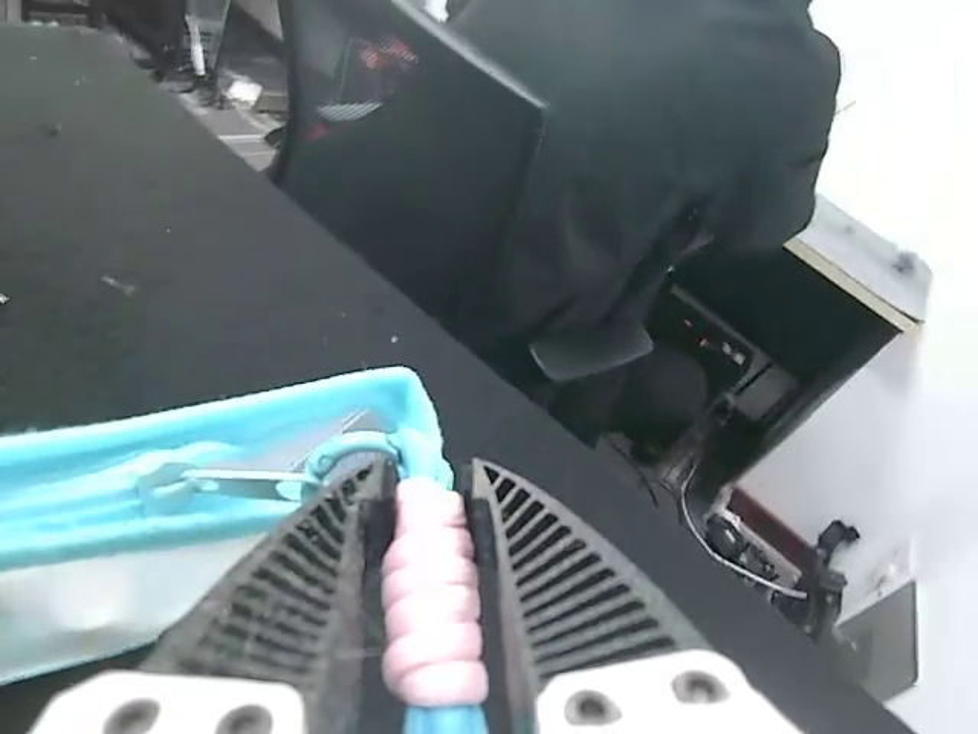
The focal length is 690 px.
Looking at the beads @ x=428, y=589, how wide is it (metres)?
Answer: 0.015m
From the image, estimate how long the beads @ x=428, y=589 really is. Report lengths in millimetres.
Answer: 38mm
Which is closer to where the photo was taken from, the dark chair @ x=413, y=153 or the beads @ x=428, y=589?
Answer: the beads
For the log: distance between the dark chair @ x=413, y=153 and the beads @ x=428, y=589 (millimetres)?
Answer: 608mm
